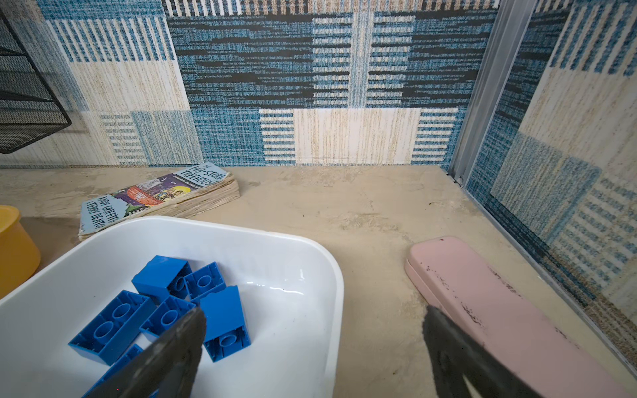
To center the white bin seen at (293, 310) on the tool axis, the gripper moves 23 millimetres to the left and 102 millimetres down.
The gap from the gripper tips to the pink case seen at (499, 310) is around 185 millimetres.
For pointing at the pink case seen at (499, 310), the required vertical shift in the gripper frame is down.
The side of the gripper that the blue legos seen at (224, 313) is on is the left.
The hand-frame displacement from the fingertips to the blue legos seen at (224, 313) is 77 millimetres to the left, 77 millimetres down and 63 millimetres forward.
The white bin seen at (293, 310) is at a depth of 219 millimetres.
